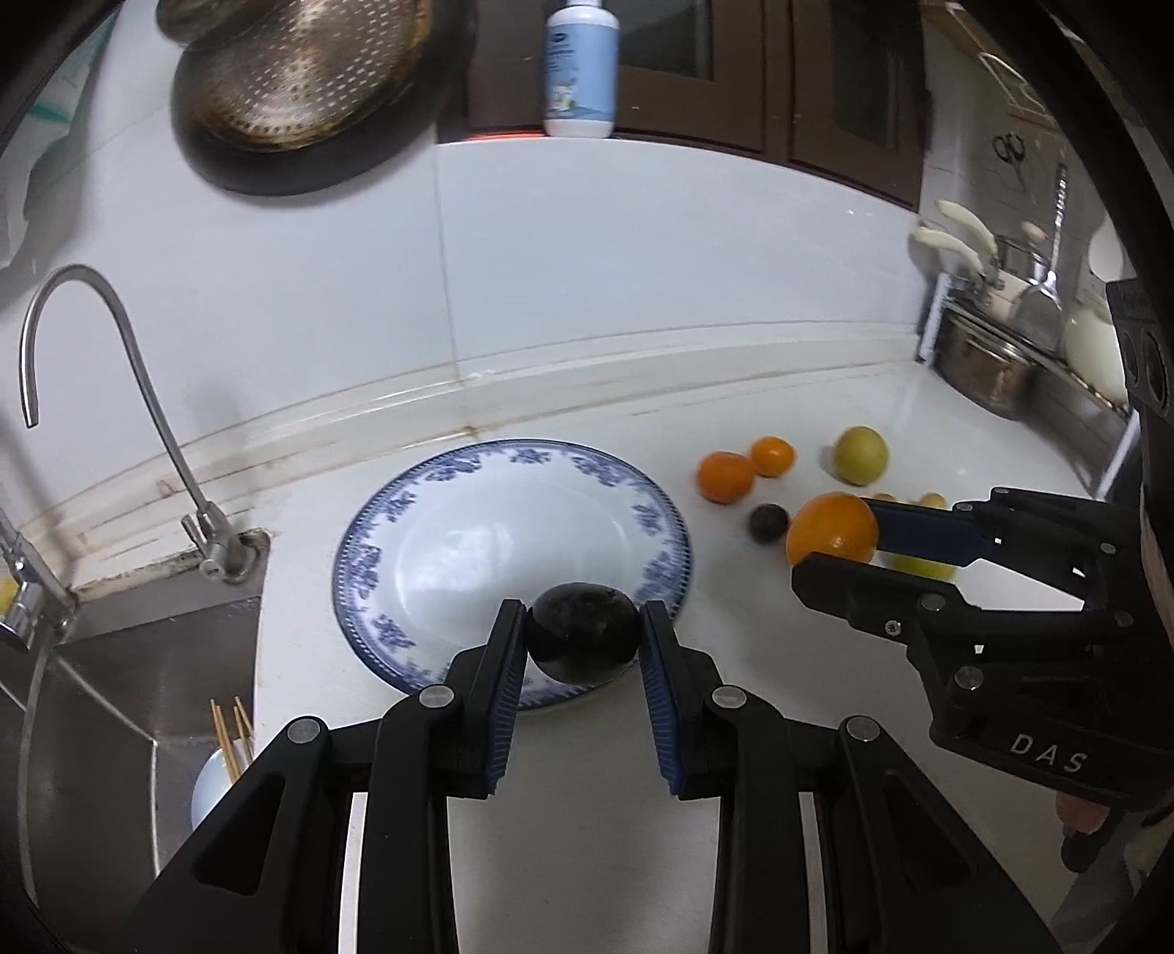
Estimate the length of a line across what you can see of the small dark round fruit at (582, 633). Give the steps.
Physical size ~ 2.7 cm
Edge pixels: (577, 685), (587, 583)
Apparent size = sqrt((587 - 577)**2 + (685 - 583)**2) = 102 px
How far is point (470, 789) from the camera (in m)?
0.07
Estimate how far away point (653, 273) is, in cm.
36.2
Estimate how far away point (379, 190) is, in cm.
23.7
